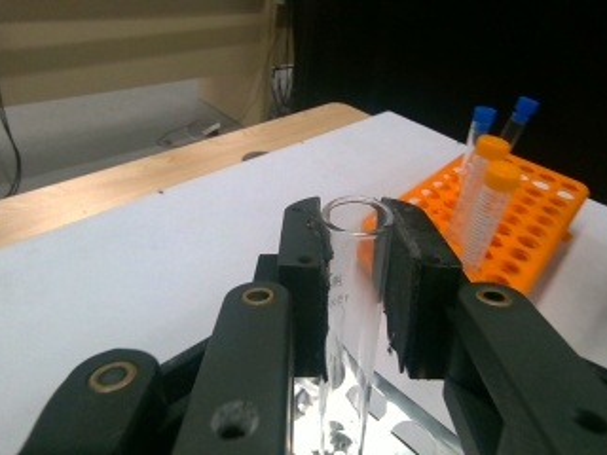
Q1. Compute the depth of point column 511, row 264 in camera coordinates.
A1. 30.5 centimeters

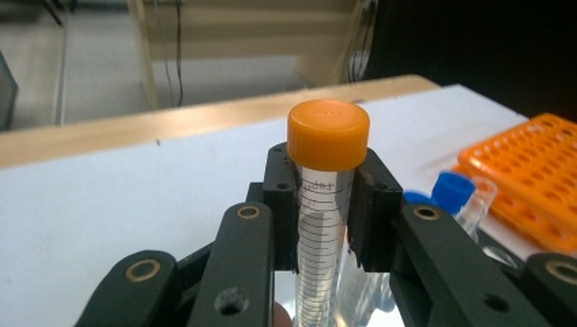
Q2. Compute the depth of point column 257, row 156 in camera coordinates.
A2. 34.2 centimeters

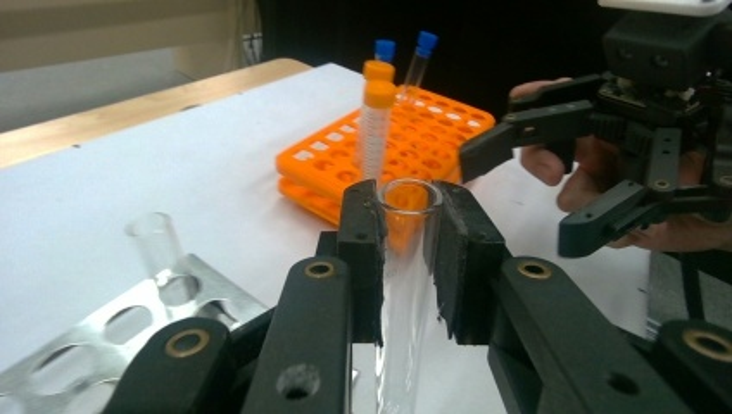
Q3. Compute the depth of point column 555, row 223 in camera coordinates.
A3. 36.7 centimeters

